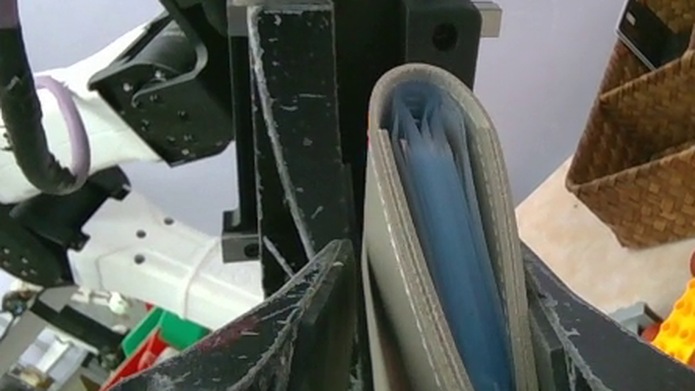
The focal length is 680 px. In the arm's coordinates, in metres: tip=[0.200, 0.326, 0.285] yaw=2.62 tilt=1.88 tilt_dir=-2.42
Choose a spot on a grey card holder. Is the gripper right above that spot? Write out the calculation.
Grey card holder: pixel (442, 257)
Going straight down, the gripper lands: below the image
Offset right in the image ~ 0.016 m
Offset up in the image ~ -0.034 m (measured in the arm's xy plane; from this camera angle, the point appears above the landing spot)
Image right, in the arm's axes = (cos(yaw), sin(yaw)) = (cos(2.62), sin(2.62)) = (-0.867, 0.498)
Image up, in the arm's axes = (-sin(yaw), cos(yaw)) = (-0.498, -0.867)
Move = offset right * image right + offset up * image up = 0.016 * (-0.867, 0.498) + (-0.034) * (-0.498, -0.867) = (0.003, 0.037) m
New position = tip + move = (0.200, 0.326) + (0.003, 0.037) = (0.203, 0.363) m
Distance to move = sqrt(0.003**2 + 0.037**2) = 0.037 m
Lined up (within 0.02 m)? 0.037 >= 0.02, so no
